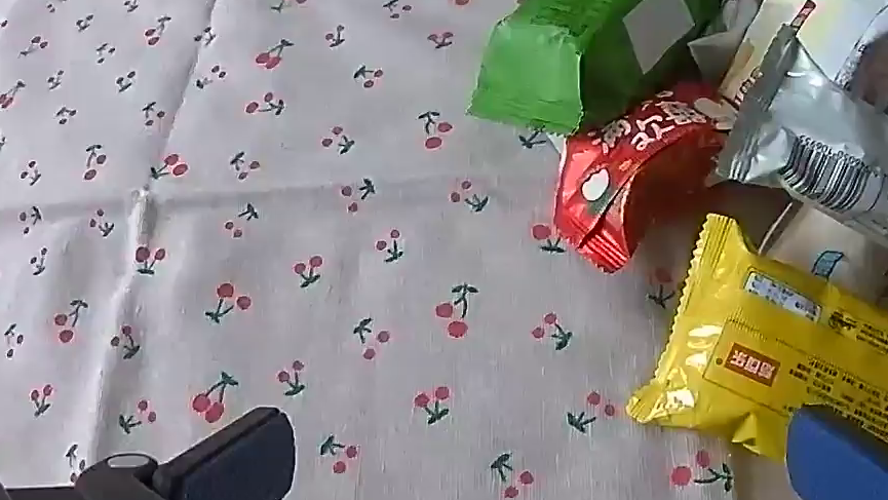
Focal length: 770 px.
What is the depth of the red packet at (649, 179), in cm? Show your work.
True size ≈ 3.6 cm
Opposite edges: (605, 128), (679, 214)
Size in pixels = √((679 - 605)² + (214 - 128)²) = 113 px
Distance = focal length × true size / size in pixels = 770 × 3.6 / 113 = 24.5 cm
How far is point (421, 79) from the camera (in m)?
0.294
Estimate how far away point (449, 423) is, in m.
0.223
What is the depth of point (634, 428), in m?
0.218
